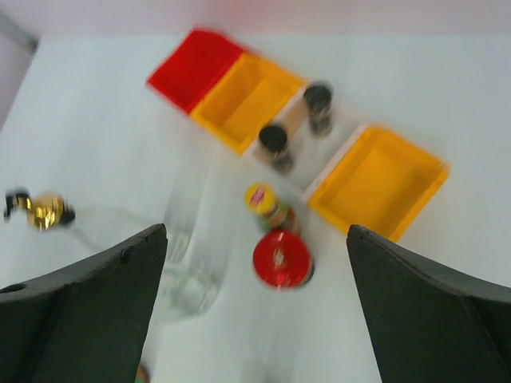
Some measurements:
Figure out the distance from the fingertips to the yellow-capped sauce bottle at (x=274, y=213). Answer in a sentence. The yellow-capped sauce bottle at (x=274, y=213) sits 7.6 in from the gripper's fingertips.
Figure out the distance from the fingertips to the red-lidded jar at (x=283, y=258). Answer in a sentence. The red-lidded jar at (x=283, y=258) sits 8.1 in from the gripper's fingertips.
